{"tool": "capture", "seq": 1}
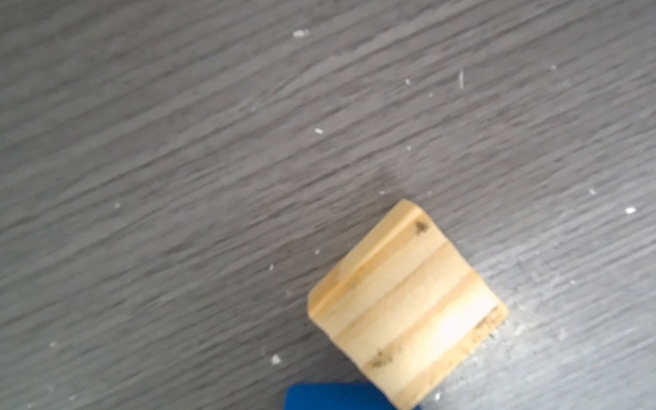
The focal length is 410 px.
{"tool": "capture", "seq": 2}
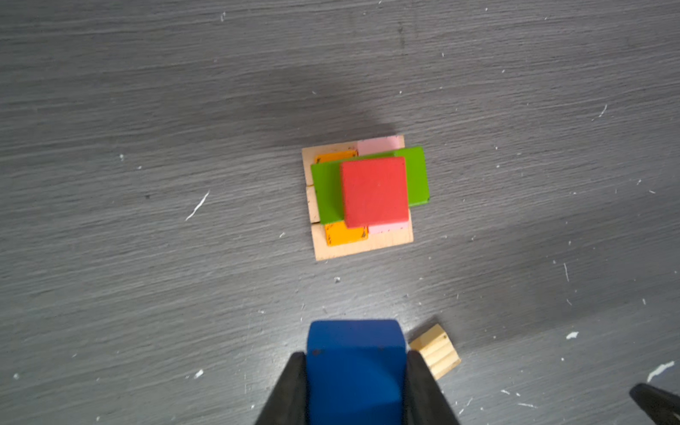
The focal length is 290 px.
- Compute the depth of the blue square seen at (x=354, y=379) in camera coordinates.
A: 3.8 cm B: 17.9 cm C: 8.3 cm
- C
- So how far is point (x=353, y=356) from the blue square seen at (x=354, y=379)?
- 0.6 cm
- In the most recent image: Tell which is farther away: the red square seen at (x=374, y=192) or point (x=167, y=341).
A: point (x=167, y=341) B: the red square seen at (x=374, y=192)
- A
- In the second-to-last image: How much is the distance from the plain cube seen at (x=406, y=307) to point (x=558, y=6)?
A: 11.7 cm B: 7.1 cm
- B
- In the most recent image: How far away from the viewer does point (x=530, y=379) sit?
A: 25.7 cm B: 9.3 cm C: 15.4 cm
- A
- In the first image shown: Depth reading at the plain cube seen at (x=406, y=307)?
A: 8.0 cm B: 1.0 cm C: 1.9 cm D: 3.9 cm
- A
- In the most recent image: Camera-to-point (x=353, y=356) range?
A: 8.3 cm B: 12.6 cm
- A
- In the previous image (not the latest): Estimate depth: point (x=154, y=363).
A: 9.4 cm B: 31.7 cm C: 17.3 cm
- A
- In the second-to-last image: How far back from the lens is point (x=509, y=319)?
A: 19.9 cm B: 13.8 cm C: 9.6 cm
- C
